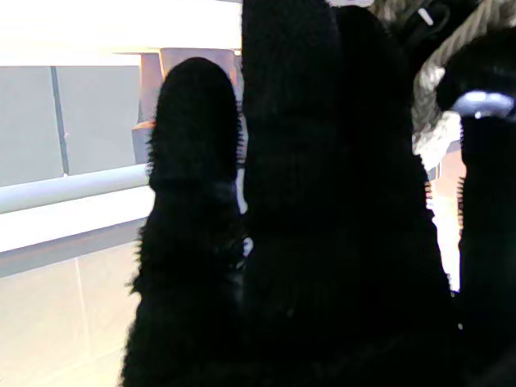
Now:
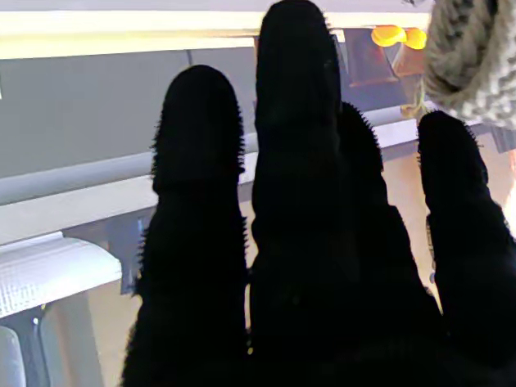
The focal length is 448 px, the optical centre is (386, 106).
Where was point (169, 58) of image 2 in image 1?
[32, 79]
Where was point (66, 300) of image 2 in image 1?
out of view
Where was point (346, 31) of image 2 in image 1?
hidden
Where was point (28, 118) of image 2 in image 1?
out of view
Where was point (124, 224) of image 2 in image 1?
out of view
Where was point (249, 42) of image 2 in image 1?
[135, 60]
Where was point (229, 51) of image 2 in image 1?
[109, 70]
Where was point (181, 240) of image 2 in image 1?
on the gripper
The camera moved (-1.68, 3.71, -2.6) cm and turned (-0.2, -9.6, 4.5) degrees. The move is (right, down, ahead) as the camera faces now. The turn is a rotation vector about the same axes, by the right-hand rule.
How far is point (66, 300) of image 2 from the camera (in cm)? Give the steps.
Match in image 1: out of view, so can't triangulate
Depth ≈ 31.9 cm
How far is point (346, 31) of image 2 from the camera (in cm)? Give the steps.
Match in image 1: hidden, so can't triangulate
Depth ≈ 53.4 cm
